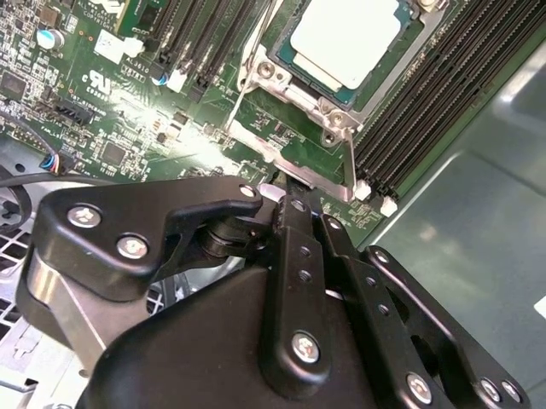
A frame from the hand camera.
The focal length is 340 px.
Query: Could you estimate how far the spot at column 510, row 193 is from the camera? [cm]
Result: 15.1
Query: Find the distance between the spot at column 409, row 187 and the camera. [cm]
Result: 20.8
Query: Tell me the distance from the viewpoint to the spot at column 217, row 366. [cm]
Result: 5.8
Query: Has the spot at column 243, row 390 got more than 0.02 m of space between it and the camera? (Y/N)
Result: Y.
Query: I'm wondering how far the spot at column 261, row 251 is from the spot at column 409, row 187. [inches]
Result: 5.4
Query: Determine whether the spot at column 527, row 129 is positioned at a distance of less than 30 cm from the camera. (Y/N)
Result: Y.
